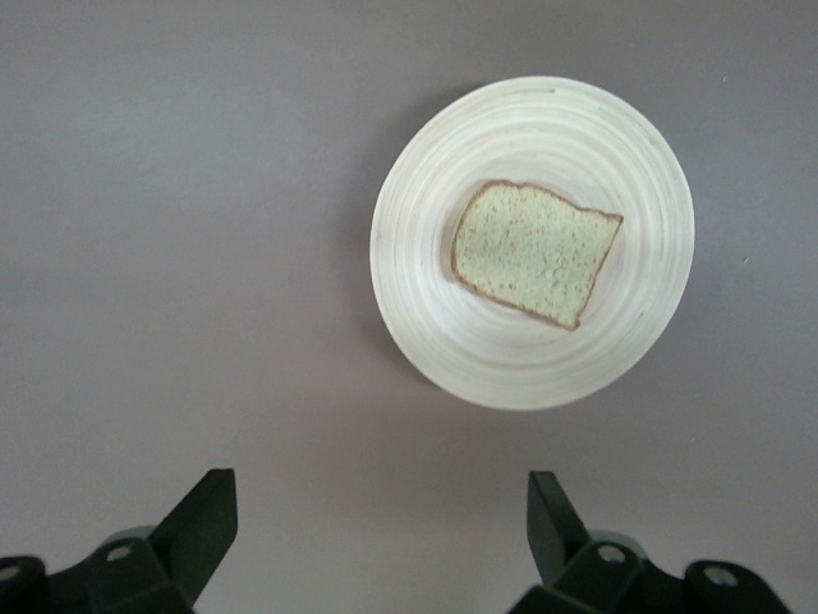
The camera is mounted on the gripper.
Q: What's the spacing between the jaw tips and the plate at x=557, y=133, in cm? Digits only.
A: 38.5
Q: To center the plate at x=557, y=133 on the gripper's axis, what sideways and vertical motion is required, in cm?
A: right by 14.0 and up by 19.8
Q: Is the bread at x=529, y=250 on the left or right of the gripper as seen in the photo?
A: right
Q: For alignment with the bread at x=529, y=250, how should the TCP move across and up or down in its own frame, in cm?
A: right by 11.8 and up by 9.4
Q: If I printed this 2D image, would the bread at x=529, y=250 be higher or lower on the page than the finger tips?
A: higher
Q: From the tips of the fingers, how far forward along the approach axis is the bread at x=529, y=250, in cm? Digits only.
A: 30.7
